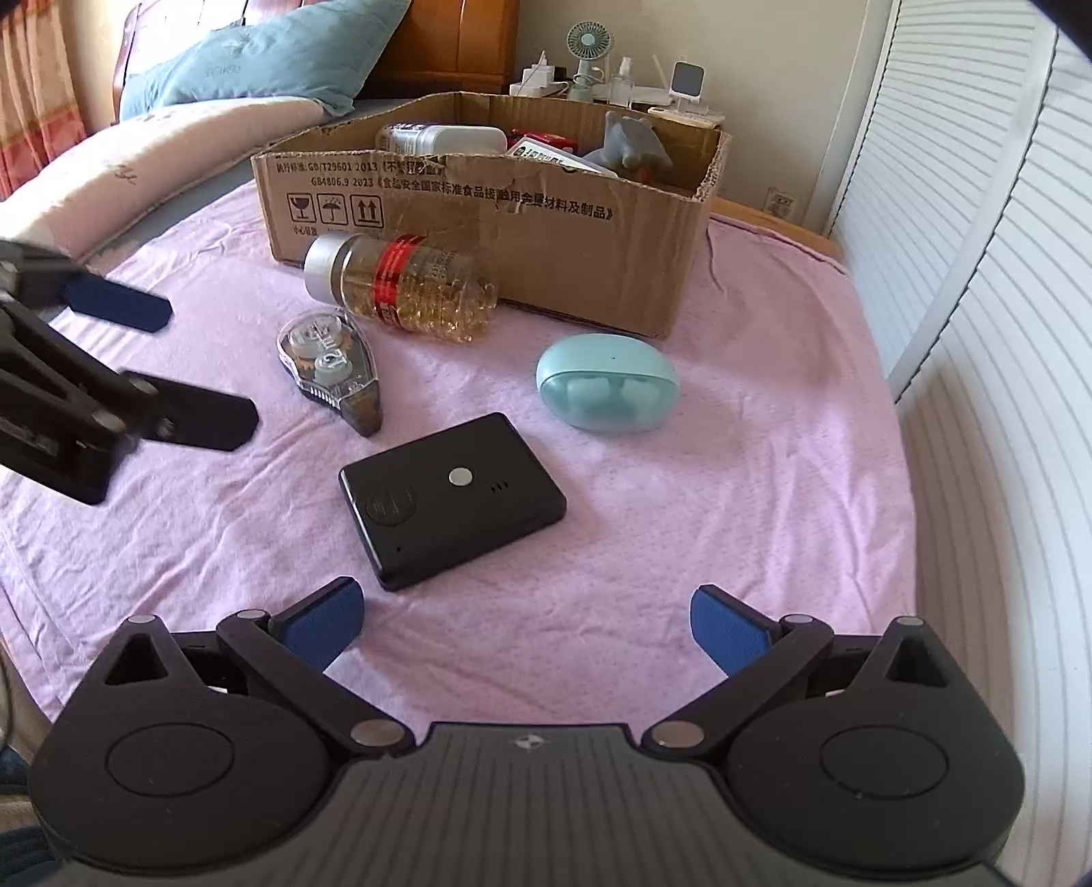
Q: If this image were projected onto a see-through screen, is the pillow at (339, 56) on the right or left for viewers on the projector's side?
A: left
Q: If a grasp were aimed at the exact centre of this view, on which side of the pillow at (339, 56) would the gripper close, left or right?
A: right
